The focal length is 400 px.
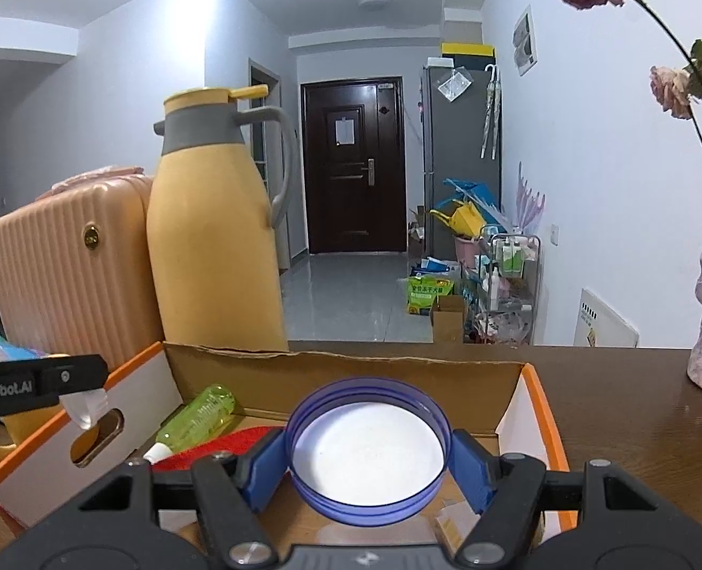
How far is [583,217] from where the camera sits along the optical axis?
4.110 feet

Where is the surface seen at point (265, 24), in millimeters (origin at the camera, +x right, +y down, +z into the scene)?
(-859, -2618, 3249)

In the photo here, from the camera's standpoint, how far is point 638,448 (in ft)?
0.823

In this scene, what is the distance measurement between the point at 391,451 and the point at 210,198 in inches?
11.90

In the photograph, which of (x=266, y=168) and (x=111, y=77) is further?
(x=266, y=168)

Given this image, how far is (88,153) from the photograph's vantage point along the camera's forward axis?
2.591 meters

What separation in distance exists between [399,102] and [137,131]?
283.1cm

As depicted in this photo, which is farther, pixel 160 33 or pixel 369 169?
pixel 369 169

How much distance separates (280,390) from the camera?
32.8 cm

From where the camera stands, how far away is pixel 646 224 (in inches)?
32.31

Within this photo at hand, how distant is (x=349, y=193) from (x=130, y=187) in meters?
4.251

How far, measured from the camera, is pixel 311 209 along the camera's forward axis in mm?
4665

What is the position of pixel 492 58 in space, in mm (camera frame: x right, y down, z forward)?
(1010, -1737, 2482)

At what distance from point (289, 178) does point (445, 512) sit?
32.1 cm

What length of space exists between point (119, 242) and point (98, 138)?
3.035m

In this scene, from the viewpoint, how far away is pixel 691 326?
621mm

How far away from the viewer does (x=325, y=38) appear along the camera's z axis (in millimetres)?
3864

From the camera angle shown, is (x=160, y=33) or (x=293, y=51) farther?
(x=293, y=51)

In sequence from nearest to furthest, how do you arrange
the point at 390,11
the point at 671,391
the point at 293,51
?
the point at 671,391 → the point at 390,11 → the point at 293,51

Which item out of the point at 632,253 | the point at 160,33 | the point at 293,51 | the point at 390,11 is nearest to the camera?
the point at 632,253

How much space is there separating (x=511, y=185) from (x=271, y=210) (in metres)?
2.313

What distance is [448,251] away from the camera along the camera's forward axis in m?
2.866

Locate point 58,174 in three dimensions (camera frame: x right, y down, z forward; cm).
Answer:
(-254.1, -107.0, 268.3)
